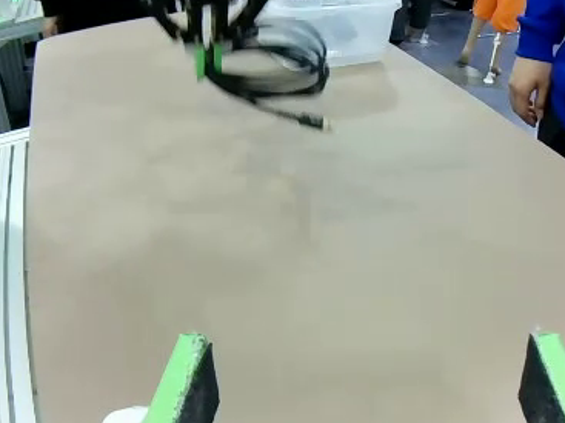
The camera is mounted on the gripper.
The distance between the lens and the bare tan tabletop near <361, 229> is 51.0 centimeters.
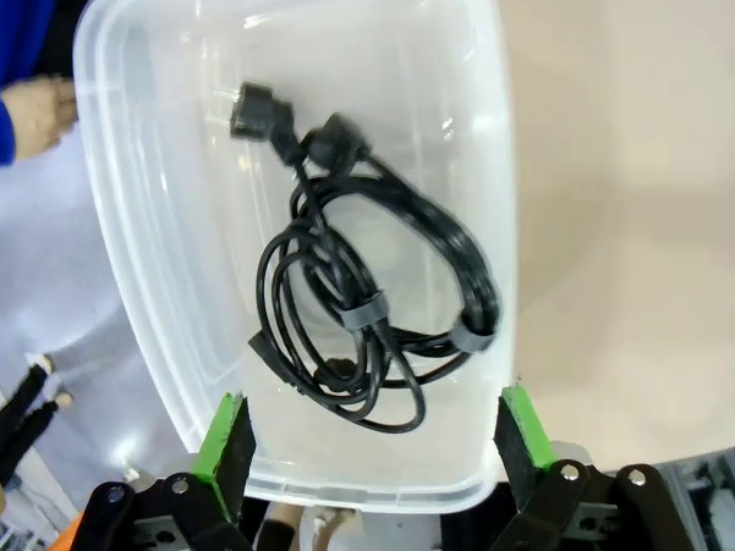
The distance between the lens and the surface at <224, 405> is 13.4 centimeters.
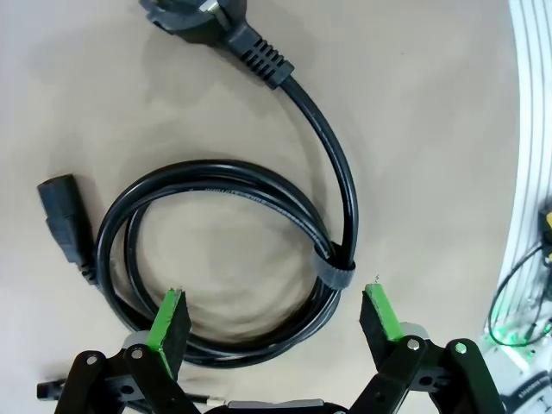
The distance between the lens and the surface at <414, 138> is 14.5 centimeters.
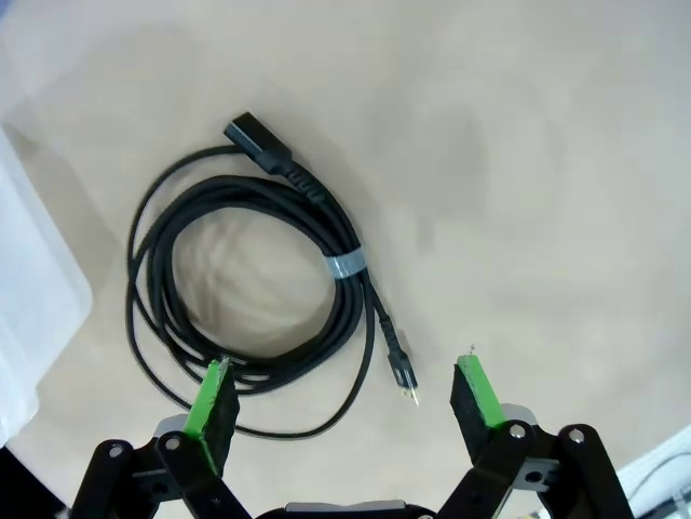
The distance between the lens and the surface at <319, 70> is 16.6 centimeters.
